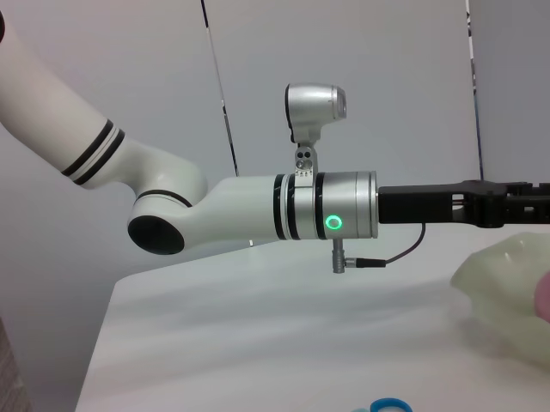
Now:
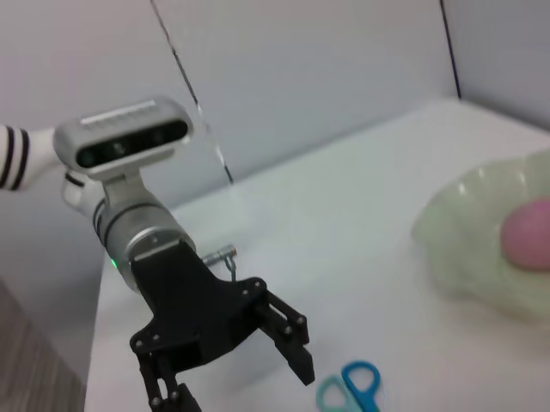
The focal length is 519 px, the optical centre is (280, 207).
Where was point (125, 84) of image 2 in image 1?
[172, 130]
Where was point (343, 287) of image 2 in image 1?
[369, 336]
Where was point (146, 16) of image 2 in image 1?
[207, 73]
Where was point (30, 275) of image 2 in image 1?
[27, 303]
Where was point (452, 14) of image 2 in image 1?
[485, 122]
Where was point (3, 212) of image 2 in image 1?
[21, 231]
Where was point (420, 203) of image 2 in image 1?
[450, 276]
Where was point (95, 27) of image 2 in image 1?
[159, 73]
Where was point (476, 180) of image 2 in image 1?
[515, 248]
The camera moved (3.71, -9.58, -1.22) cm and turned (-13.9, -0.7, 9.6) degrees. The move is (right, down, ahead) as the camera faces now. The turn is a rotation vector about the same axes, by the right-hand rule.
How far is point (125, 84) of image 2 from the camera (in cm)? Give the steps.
Same point in image 1: (172, 130)
Lens distortion: small
Corrected for the turn = (172, 130) rotated by (13.9, 0.7, -9.6) degrees = (149, 15)
Shift in y = 15 - 84 = -69 px
Pixels from centre = 15 - 207 = -192 px
Depth = (focal length · move down - pixels from centre · move ahead) / shift = (519 · (-9.58) - (-192) · (-1.22)) / (-69) = (-4972.02 - 234.24) / (-69) = -5206.26 / (-69) = 75.5 cm
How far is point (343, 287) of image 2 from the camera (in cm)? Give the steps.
Same point in image 1: (369, 336)
Lens distortion: small
Corrected for the turn = (369, 336) rotated by (13.9, 0.7, -9.6) degrees = (383, 192)
Shift in y = 192 - 287 = -95 px
Pixels from centre = 192 - 207 = -15 px
Depth = (focal length · move down - pixels from centre · move ahead) / shift = (519 · (-9.58) - (-15) · (-1.22)) / (-95) = (-4972.02 - 18.3) / (-95) = -4990.32 / (-95) = 52.5 cm
